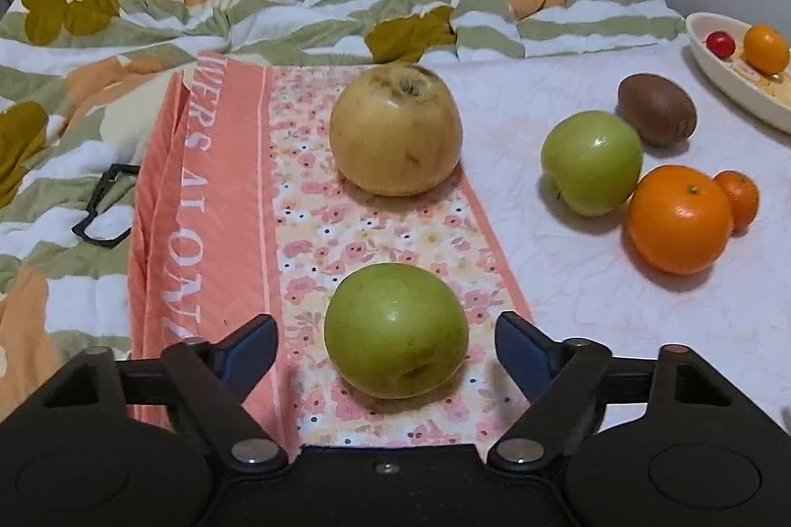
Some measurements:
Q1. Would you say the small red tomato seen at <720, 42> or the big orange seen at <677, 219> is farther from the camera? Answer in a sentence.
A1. Of the small red tomato seen at <720, 42> and the big orange seen at <677, 219>, the one farther from the camera is the small red tomato.

